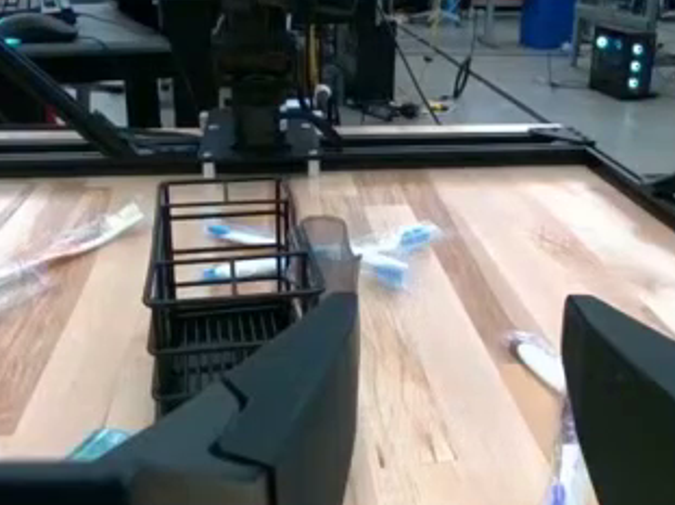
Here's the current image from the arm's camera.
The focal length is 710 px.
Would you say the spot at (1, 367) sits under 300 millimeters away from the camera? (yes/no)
No.
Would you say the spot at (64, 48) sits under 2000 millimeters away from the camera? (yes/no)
Yes.
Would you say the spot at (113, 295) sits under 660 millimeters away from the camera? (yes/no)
Yes.
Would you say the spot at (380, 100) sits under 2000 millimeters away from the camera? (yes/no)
No.
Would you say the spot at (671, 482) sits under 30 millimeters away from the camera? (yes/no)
No.
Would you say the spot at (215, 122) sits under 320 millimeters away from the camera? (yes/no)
No.
